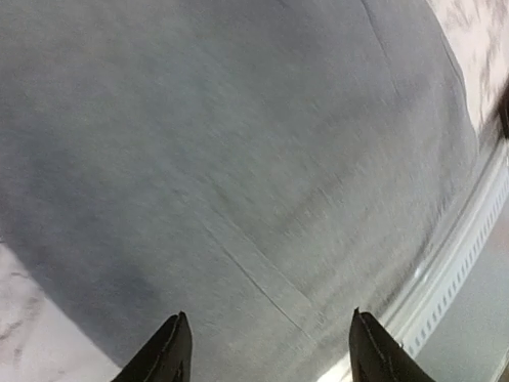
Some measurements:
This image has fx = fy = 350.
From the end effector fingertips to the grey cloth near column 201, row 114 it is 105 mm.
